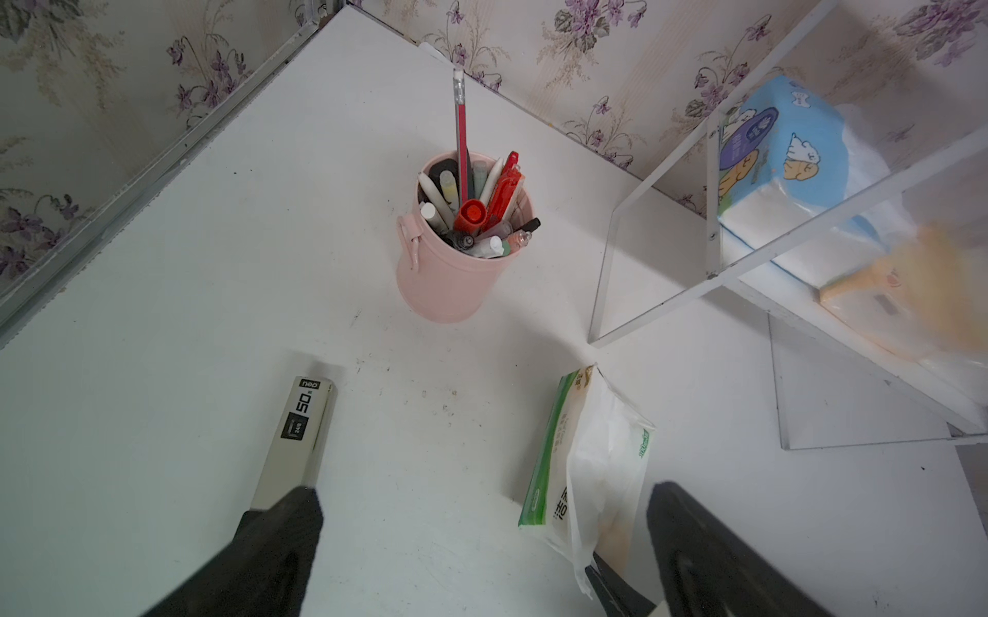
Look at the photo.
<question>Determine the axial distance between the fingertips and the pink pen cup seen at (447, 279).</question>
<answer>approximately 181 mm</answer>
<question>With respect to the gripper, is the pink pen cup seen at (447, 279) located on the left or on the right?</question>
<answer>left</answer>
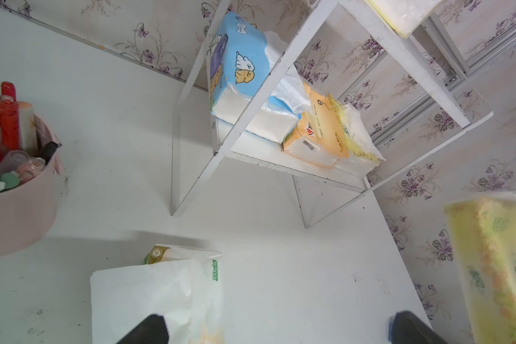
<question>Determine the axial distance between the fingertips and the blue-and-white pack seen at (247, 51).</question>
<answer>approximately 243 mm</answer>
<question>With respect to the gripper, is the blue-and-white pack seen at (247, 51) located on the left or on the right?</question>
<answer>left</answer>
